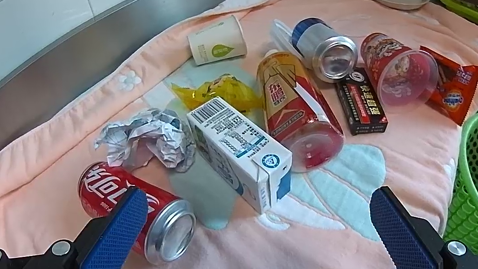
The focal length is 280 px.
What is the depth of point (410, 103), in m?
0.35
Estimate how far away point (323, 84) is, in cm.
38.8
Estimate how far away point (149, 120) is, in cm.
24.3
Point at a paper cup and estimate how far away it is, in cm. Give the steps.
Pixel: (217, 41)
Opposite edges: (190, 48), (242, 34)
Span in the image = √((242 − 190)² + (48 − 34)²) = 54 px
Real span ≈ 8.4 cm
Depth = focal length × real span / span in the image = 280 × 8.4 / 54 = 43.6 cm
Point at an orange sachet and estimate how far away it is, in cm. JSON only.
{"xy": [452, 86], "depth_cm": 30.6}
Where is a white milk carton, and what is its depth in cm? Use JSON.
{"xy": [239, 153], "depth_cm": 23.3}
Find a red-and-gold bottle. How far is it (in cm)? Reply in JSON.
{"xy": [297, 113], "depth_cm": 25.1}
